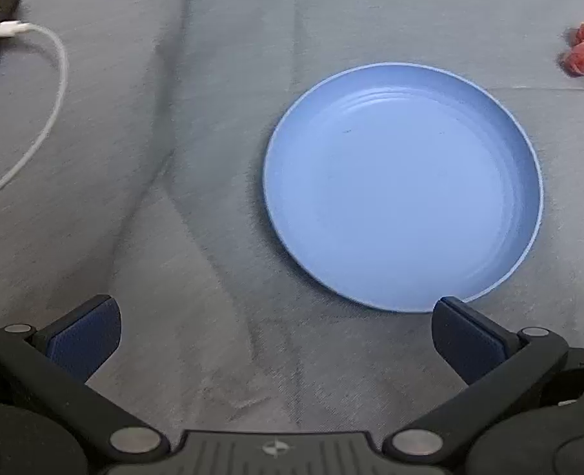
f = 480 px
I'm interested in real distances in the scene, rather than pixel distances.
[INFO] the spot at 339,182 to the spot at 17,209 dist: 213 millimetres.
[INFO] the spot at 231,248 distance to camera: 328 millimetres.
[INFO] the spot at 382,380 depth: 288 millimetres.
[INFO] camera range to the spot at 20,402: 77 millimetres.
